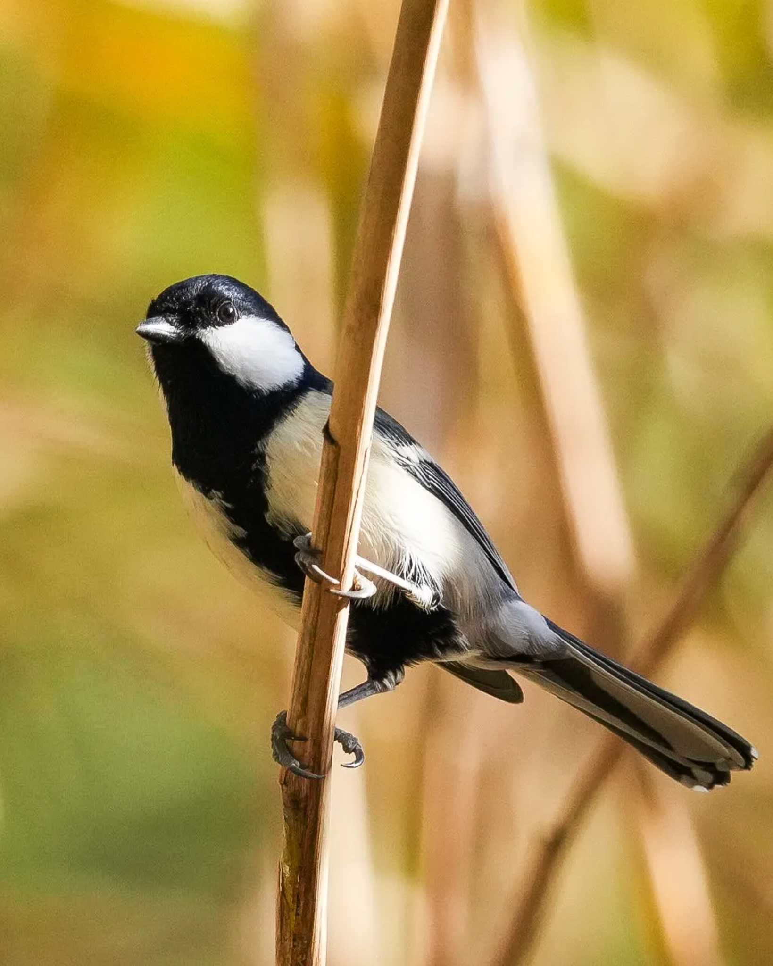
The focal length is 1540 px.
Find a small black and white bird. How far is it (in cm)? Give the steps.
Location: (398, 546)
Endpoints: (137, 328), (712, 787)
Span in pixels = sqrt((712 - 137)^2 + (787 - 328)^2) = 736 px
Real span: about 13.5 cm
Distance from the camera = focal length * real span / span in pixels = 1540 * 13.5 / 736 = 28.2 cm
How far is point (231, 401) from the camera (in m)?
0.27
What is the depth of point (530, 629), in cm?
30.0
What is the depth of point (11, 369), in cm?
36.5
